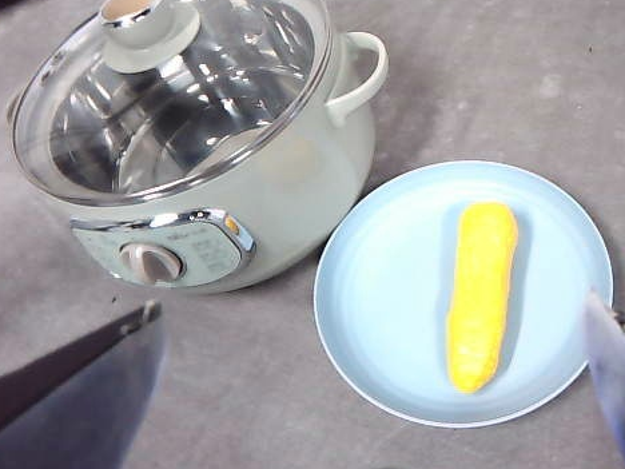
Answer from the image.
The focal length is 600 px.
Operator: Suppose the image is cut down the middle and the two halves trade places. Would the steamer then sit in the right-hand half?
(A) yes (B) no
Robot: A
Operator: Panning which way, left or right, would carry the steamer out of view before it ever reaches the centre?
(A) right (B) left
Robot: A
